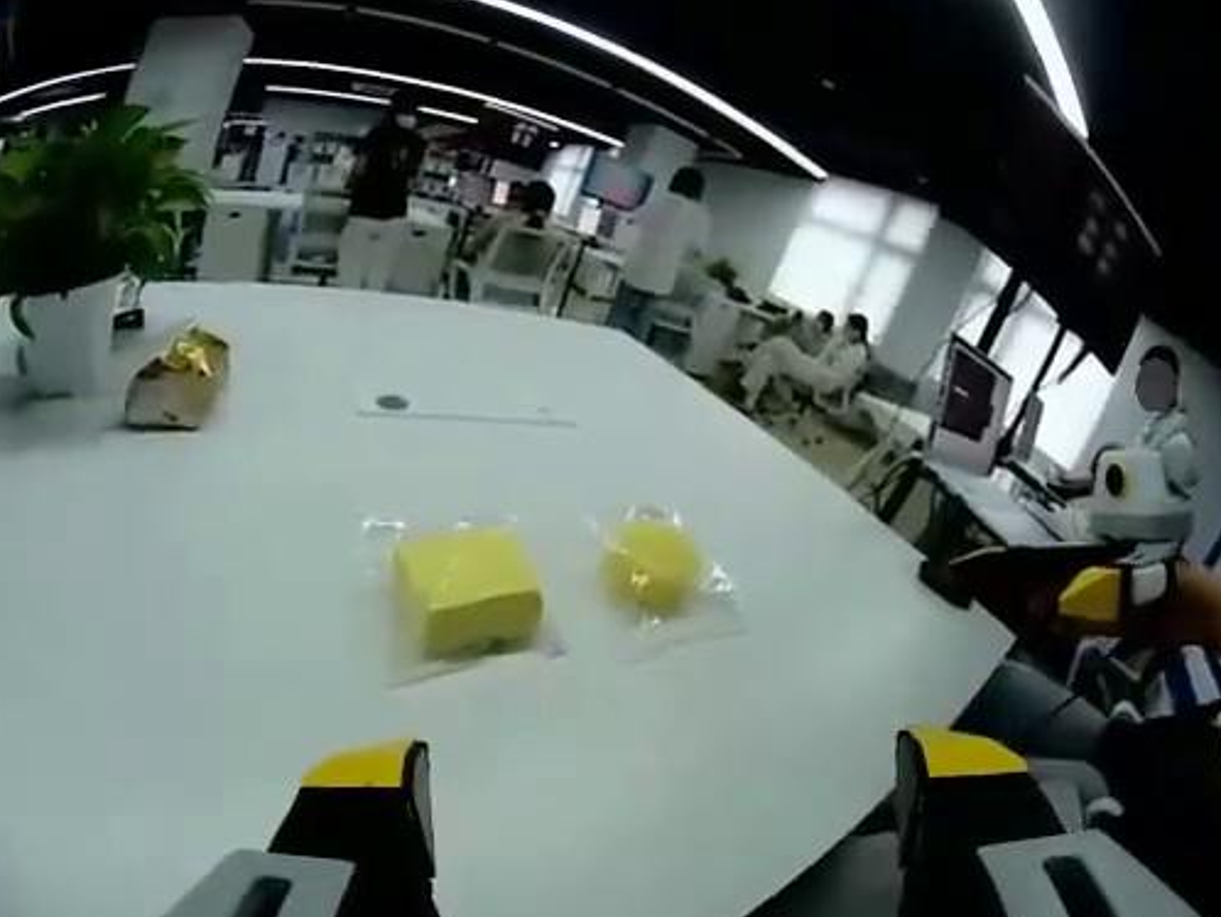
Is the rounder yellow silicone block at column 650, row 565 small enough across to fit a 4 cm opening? no
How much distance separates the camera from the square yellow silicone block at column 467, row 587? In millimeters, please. Its depth is about 305 mm.
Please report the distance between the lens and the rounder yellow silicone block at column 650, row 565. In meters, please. Its depth is about 0.413 m.
